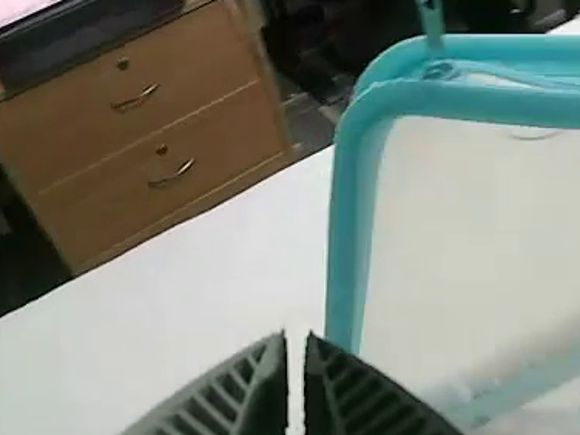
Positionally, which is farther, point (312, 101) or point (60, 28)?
point (312, 101)

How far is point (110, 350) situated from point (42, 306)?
94 mm

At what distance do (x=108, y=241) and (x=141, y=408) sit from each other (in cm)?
95.8

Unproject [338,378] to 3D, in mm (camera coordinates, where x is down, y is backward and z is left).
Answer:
(27, -117, -8)

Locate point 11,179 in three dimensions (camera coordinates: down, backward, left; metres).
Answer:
(-0.067, -1.254, 0.489)

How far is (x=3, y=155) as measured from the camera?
1216 millimetres

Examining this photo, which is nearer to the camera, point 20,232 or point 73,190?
point 73,190

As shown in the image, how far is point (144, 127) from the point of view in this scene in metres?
1.322

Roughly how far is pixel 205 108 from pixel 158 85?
0.111 metres

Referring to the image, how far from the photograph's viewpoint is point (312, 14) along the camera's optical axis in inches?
90.94

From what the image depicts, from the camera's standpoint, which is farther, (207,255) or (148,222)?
(148,222)

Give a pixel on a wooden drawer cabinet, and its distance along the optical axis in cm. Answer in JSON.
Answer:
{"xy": [144, 147], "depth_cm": 134.1}

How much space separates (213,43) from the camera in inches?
51.58

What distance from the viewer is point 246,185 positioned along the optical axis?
1501mm

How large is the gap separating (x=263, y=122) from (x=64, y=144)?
15.74 inches

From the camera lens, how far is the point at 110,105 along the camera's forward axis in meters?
1.269

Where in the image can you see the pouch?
(554,207)

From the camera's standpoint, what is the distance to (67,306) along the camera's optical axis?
57.4cm

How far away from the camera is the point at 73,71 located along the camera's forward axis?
1208mm
